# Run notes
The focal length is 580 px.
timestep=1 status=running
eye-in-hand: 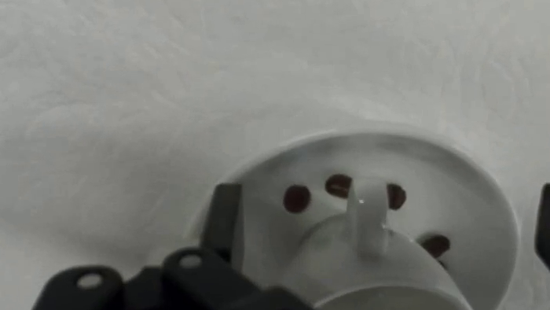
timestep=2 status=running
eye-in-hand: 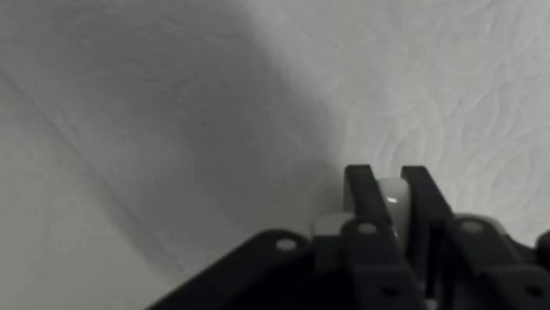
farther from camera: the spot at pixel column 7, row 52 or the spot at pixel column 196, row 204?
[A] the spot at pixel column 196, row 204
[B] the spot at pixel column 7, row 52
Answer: A
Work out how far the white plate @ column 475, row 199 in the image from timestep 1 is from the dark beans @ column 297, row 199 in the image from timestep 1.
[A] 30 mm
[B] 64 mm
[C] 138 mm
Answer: B
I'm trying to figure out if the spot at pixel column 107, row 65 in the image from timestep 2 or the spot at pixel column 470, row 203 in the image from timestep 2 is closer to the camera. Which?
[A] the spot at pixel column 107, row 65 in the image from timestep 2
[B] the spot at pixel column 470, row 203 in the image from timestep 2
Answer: A
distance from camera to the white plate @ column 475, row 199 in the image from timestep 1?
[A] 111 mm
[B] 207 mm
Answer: B
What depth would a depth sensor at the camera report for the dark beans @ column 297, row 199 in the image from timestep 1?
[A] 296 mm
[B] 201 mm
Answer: B
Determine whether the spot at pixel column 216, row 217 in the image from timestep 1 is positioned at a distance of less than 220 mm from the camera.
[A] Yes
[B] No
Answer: A
